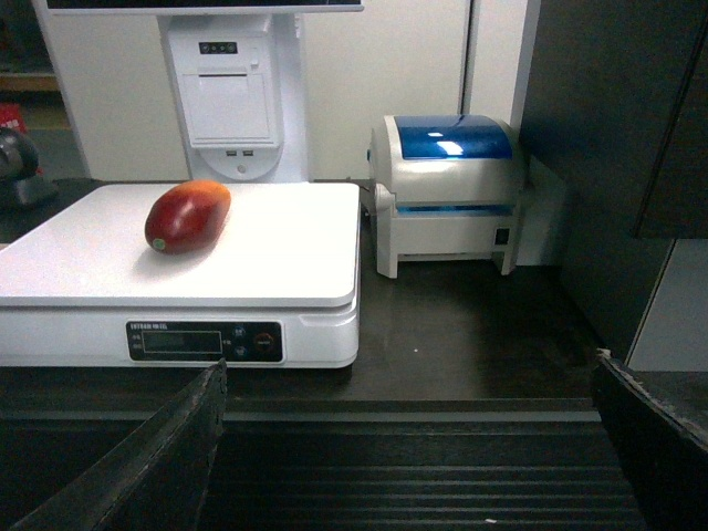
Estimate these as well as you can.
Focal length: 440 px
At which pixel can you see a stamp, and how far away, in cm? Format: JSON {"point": null, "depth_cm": null}
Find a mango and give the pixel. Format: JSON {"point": [187, 216]}
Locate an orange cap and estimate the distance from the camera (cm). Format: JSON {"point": null, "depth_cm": null}
